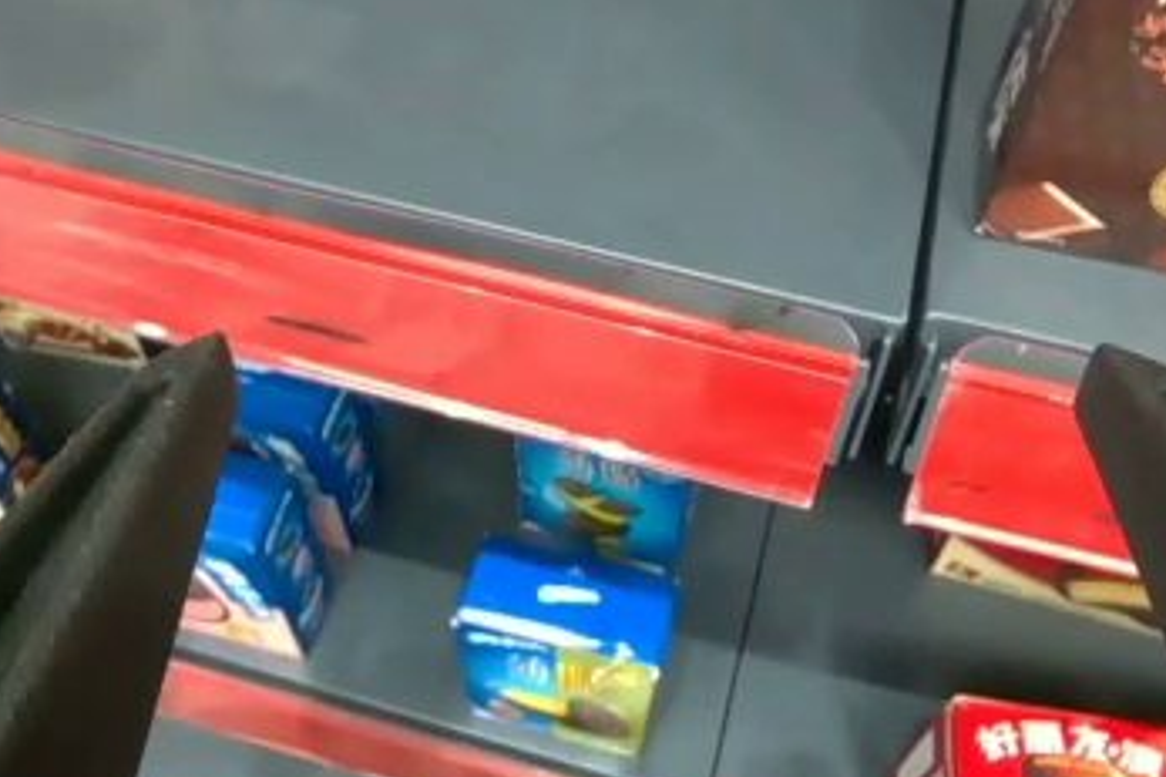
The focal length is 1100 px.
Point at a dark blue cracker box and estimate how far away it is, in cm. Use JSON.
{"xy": [566, 613], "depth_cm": 48.1}
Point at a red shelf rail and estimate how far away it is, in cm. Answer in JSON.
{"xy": [529, 354], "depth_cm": 25.1}
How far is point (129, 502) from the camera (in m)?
0.095
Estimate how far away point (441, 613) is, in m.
0.607
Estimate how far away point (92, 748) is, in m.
0.086
